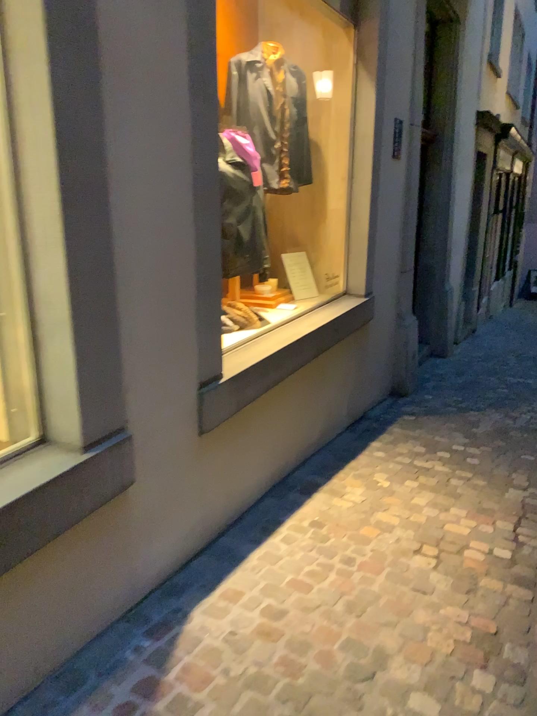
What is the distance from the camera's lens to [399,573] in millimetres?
2385

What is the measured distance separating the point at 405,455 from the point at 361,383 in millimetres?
817

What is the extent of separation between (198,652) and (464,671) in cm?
84

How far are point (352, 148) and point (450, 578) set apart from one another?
2.76 meters

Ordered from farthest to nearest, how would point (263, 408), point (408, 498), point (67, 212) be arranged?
point (408, 498) > point (263, 408) > point (67, 212)

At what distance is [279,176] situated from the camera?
3.69m

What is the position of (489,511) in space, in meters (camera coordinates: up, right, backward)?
(-0.82, 1.13, -3.01)

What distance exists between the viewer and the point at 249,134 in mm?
3623

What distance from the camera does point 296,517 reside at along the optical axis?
276cm

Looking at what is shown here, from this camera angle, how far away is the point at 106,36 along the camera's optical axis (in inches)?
63.5

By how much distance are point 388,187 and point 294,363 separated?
1.92m

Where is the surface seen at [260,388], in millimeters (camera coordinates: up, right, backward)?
(-180, -34, -2752)

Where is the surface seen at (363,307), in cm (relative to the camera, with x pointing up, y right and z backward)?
(30, 67, -415)

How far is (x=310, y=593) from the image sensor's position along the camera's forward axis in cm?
219

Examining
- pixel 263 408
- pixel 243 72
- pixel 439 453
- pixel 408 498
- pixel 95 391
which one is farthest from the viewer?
pixel 439 453

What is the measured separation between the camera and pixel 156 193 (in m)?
1.89

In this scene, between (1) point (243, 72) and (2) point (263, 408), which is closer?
(2) point (263, 408)

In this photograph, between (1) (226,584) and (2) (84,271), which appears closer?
(2) (84,271)

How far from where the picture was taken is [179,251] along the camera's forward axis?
205 centimetres

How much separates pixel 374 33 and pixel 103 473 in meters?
3.32

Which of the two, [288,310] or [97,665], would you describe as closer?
[97,665]

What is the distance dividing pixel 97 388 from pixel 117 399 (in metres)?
0.08

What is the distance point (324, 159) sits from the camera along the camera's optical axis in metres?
4.12
